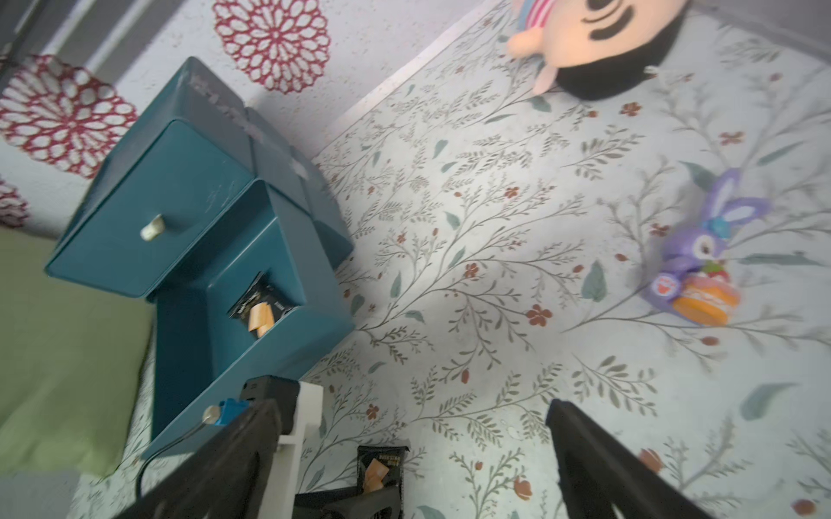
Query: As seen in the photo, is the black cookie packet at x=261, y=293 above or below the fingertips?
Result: above
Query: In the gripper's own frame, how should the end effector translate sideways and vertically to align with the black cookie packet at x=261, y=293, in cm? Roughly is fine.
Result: 16 centimeters to the left and 8 centimeters down
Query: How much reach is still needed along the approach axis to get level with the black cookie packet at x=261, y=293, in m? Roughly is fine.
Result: 0.19 meters
